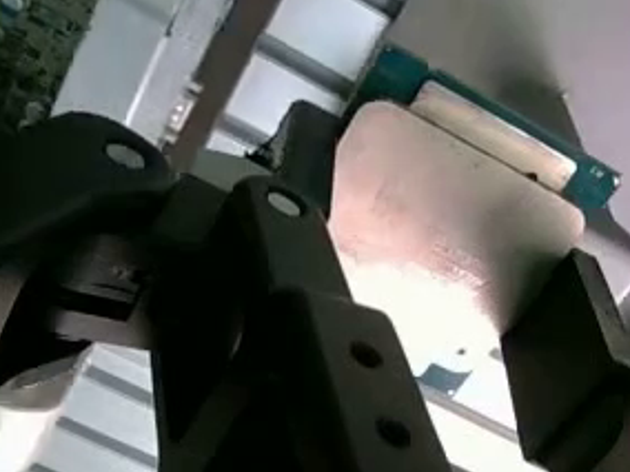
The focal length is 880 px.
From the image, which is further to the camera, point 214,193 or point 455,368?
point 455,368

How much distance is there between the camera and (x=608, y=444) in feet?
0.389

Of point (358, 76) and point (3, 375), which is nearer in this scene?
point (3, 375)

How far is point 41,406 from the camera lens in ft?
0.852

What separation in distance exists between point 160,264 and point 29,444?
7.08 inches

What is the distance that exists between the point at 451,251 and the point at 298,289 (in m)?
0.058

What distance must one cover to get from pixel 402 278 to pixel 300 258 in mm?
49

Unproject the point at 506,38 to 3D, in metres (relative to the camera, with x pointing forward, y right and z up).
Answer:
(0.355, 0.078, 0.080)

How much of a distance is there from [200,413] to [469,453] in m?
0.384

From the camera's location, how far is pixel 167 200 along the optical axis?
113 millimetres

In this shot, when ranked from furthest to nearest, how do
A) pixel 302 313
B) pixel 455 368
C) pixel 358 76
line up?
1. pixel 358 76
2. pixel 455 368
3. pixel 302 313

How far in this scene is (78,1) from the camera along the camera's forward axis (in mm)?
354

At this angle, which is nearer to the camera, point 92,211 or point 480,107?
point 92,211

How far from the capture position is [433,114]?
0.138 metres

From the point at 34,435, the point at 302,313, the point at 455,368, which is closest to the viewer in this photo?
the point at 302,313

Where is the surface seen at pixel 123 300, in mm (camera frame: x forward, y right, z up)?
(111, -24, -8)

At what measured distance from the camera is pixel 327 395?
81 millimetres

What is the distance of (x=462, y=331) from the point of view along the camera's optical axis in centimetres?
15.6

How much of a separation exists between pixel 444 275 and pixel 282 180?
4.1 centimetres

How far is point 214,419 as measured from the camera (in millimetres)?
99

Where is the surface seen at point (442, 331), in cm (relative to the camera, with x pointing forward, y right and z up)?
(15.6, 2.3, -1.7)

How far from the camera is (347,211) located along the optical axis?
0.145 meters

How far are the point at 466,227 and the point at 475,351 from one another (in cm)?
2.6
